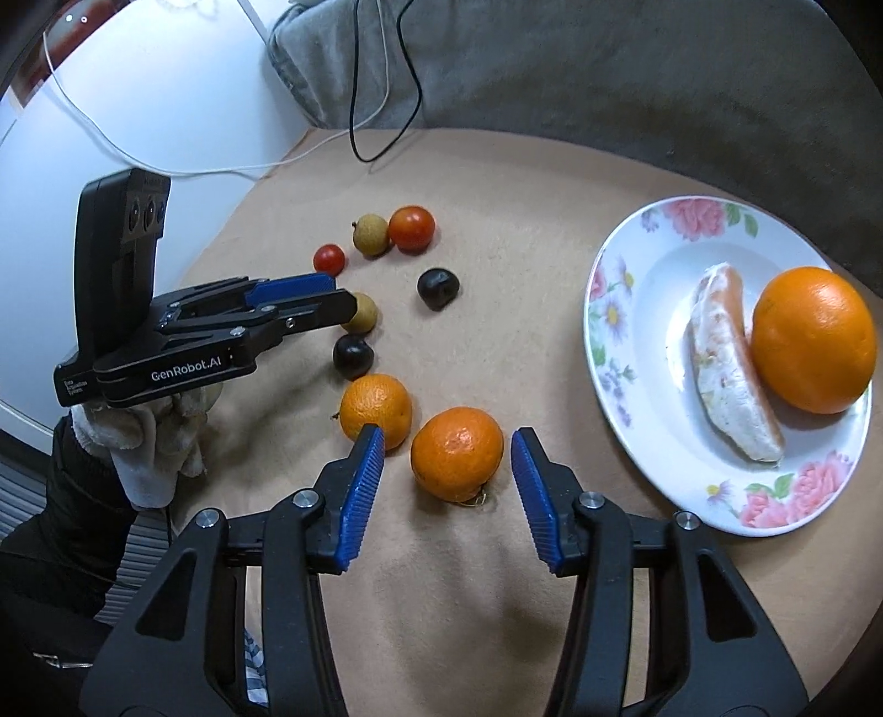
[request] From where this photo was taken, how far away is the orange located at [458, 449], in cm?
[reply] 12.2 cm.
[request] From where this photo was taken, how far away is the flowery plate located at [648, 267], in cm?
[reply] 14.9 cm.
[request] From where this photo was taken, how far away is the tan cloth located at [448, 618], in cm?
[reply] 11.6 cm.
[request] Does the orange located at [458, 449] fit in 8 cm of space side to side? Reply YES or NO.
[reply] YES.
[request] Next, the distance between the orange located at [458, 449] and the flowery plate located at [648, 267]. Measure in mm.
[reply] 131 mm.
